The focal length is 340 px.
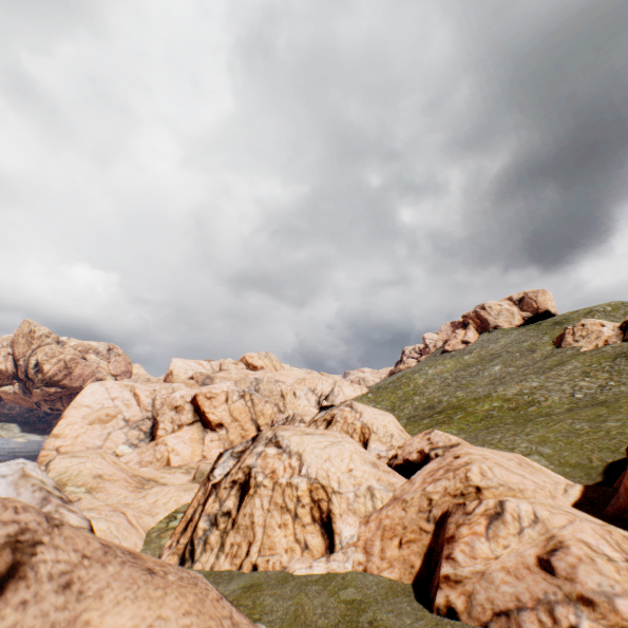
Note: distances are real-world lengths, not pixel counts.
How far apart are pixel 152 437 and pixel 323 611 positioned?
71378 mm

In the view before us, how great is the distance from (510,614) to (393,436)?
2191 cm

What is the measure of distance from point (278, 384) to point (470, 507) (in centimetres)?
6706

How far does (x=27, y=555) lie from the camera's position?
580 cm

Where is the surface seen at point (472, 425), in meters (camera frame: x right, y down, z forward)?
(18.59, 13.32, 39.61)

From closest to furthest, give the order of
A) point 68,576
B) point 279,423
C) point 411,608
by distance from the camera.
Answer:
point 68,576, point 411,608, point 279,423

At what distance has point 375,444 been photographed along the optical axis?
2853 cm

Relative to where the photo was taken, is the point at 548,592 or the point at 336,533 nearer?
the point at 548,592

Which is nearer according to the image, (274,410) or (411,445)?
(411,445)

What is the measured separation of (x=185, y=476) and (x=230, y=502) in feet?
79.7

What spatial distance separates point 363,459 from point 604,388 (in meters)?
40.1

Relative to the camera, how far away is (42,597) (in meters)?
5.53

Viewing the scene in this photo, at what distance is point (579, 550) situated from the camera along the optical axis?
7.58 m

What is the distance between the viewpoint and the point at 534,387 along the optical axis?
49.4 metres

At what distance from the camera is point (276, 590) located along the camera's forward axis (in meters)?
11.8

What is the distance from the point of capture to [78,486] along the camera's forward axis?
2804 centimetres

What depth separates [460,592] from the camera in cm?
872

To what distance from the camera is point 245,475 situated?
18.2 meters

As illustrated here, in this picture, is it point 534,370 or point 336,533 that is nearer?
point 336,533

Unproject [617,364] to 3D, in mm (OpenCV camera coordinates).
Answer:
(42633, 7330, 47202)

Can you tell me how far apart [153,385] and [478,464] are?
80628 millimetres

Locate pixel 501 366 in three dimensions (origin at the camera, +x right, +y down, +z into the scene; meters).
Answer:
(40.77, 11.80, 73.16)

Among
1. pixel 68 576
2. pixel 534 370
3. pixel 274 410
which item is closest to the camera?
pixel 68 576
